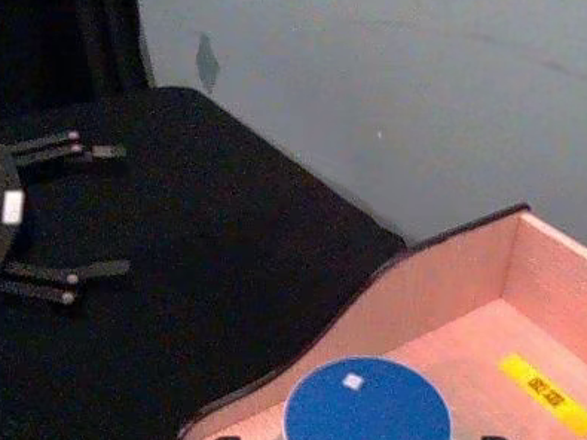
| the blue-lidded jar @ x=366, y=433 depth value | 17 centimetres |
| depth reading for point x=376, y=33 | 45 centimetres |
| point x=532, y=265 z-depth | 28 centimetres |
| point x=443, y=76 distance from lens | 40 centimetres |
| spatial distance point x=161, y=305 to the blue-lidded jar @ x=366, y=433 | 30 centimetres |
